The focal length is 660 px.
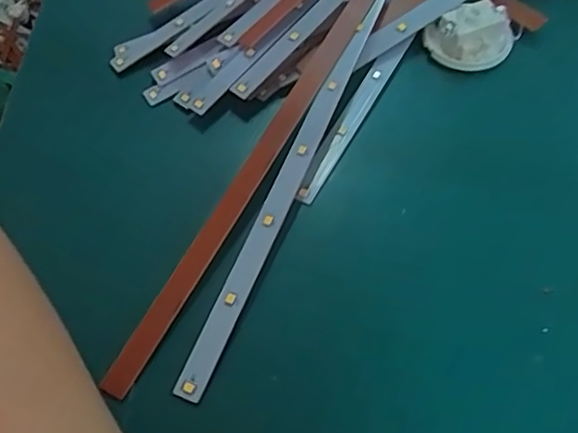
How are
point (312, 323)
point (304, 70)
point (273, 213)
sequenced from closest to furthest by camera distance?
point (273, 213)
point (304, 70)
point (312, 323)

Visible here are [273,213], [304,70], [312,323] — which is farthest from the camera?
[312,323]

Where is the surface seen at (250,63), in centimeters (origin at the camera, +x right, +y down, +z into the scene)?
(-1.7, -6.7, 28.9)

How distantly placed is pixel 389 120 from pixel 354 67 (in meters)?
0.032

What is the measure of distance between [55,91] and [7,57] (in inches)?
33.49

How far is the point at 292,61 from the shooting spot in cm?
28.7

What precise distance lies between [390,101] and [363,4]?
45mm

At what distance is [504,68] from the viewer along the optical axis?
29.0cm

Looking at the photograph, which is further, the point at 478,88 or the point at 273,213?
the point at 478,88

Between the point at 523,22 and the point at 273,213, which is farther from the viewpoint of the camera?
the point at 523,22

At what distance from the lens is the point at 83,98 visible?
11.76 inches

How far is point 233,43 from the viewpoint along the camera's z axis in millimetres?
294

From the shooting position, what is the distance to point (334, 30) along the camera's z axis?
0.292 metres

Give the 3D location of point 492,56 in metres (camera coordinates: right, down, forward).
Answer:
(0.088, -0.069, 0.286)

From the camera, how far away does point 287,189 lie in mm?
254

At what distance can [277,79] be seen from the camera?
0.289 m

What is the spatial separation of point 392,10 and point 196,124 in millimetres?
102

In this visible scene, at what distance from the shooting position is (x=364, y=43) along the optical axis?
287 millimetres

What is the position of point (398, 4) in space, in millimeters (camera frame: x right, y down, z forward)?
(49, -96, 299)

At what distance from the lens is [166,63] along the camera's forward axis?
29.7cm

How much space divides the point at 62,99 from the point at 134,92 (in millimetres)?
33

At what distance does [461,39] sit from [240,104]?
9.8 cm

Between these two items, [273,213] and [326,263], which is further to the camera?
[326,263]
